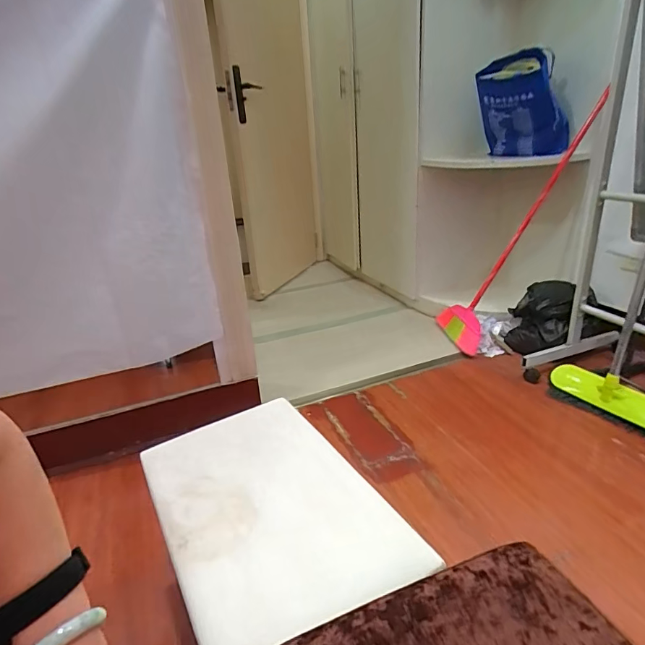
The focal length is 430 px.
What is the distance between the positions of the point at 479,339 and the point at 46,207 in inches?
59.39

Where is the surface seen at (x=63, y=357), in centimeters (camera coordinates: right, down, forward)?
(-67.5, 9.1, 111.6)

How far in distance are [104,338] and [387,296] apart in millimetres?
1632

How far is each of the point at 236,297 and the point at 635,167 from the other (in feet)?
4.17

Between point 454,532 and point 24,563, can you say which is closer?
point 24,563

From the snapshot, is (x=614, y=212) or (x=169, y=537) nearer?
(x=169, y=537)

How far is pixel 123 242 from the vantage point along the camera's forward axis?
1094 mm

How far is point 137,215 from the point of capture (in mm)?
1067

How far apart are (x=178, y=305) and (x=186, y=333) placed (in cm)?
8.2

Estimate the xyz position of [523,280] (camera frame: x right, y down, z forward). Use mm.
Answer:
(907, -191, 1939)

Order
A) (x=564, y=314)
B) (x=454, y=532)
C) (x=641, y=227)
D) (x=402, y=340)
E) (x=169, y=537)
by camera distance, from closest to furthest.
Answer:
(x=169, y=537)
(x=454, y=532)
(x=641, y=227)
(x=564, y=314)
(x=402, y=340)

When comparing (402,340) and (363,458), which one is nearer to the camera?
(363,458)

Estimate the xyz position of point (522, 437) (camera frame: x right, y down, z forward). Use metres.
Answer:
(0.647, 0.371, 1.389)

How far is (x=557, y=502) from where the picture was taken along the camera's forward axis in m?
1.04

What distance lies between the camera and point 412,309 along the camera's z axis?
7.208 feet

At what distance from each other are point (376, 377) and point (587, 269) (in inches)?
32.97

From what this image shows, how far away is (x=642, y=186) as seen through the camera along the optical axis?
4.268 ft

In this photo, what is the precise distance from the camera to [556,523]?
38.62 inches

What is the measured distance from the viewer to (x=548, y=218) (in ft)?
5.84

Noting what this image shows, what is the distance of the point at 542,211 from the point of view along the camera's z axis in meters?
1.78

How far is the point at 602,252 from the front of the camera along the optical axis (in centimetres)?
164.1

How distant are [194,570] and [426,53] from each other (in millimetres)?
1883

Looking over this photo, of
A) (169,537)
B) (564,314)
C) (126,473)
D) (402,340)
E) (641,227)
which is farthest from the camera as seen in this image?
(402,340)
